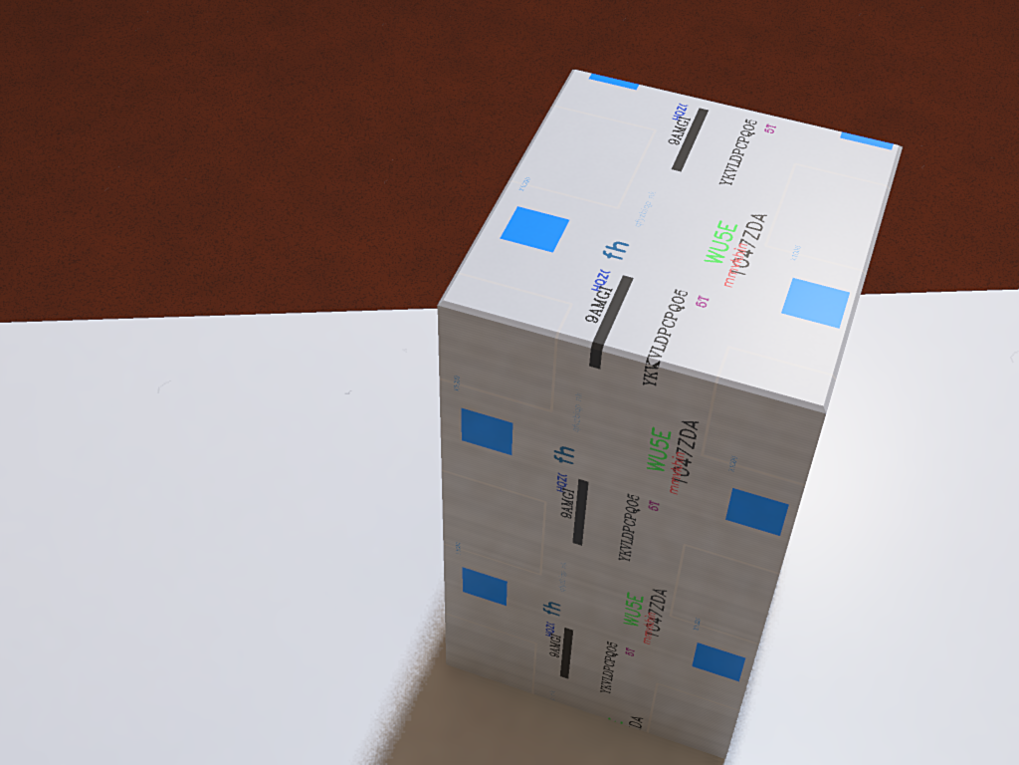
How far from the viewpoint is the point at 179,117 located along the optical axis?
1509mm

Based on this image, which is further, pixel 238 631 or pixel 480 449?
pixel 238 631

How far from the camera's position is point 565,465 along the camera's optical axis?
0.854ft

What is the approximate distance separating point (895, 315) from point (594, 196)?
18.2 centimetres

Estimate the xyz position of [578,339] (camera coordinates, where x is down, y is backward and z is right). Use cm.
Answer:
(-0.7, -23.6, 1.2)

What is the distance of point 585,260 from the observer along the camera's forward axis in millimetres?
248

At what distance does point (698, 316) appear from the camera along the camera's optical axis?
0.240m

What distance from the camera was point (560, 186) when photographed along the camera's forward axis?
0.859ft

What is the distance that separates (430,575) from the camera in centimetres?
34.8

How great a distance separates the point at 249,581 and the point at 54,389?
0.287 ft

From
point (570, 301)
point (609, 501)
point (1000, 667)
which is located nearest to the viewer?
point (570, 301)

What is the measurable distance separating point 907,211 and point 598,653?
1215 mm

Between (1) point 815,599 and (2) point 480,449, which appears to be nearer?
(2) point 480,449

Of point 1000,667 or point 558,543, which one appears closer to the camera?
point 558,543

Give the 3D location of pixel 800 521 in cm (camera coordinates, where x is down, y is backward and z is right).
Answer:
(3.6, -36.2, 7.5)

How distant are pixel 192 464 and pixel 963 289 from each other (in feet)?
3.683

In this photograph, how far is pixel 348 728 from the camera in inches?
12.58

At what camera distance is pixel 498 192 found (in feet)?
4.714

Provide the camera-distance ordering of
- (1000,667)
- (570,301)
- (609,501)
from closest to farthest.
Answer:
(570,301), (609,501), (1000,667)

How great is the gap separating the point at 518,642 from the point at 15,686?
0.389ft

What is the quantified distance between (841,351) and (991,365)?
0.604 feet

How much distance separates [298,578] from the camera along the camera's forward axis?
34.7cm

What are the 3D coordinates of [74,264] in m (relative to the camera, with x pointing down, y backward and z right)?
(-0.114, -1.353, -0.422)
